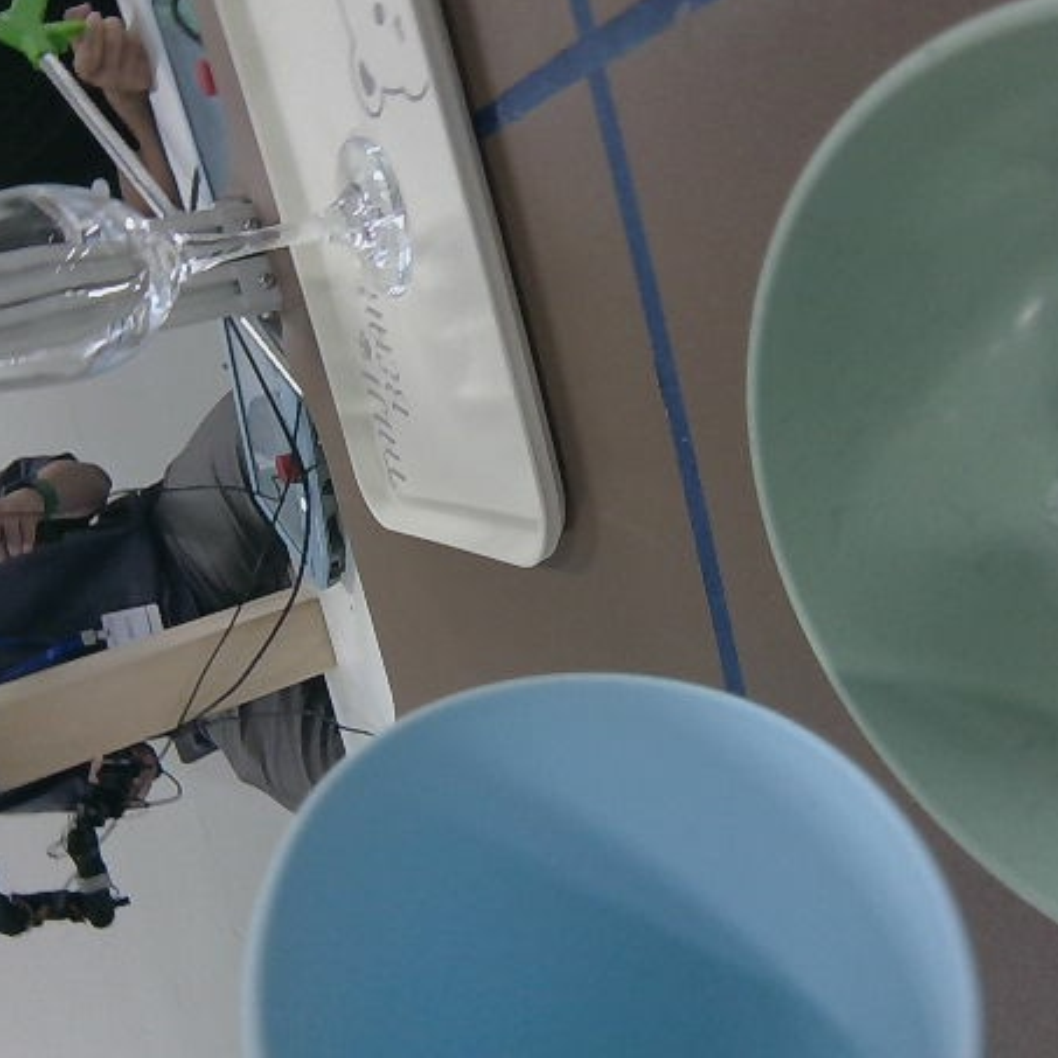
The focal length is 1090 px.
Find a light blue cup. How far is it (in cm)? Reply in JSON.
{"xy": [568, 865], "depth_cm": 17.5}
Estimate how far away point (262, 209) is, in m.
0.634
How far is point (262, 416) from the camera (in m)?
1.144
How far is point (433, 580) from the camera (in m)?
0.578
